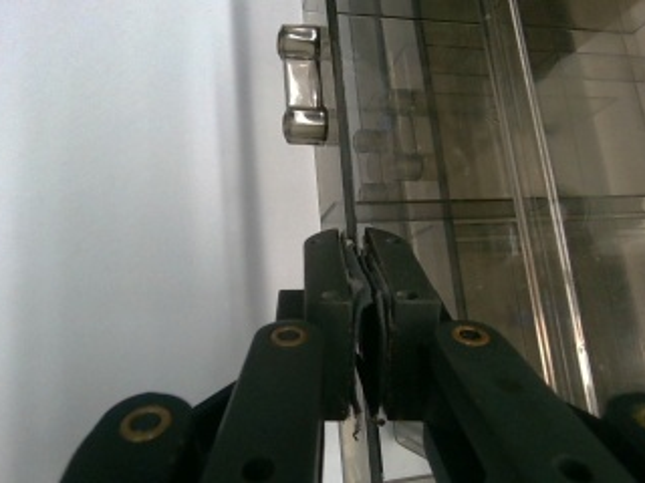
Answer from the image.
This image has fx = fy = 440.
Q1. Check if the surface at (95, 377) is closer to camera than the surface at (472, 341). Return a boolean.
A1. false

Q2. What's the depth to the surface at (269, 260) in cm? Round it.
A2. The surface at (269, 260) sits about 20 cm away.

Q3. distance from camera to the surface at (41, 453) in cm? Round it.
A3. Roughly 16 cm from the viewpoint.

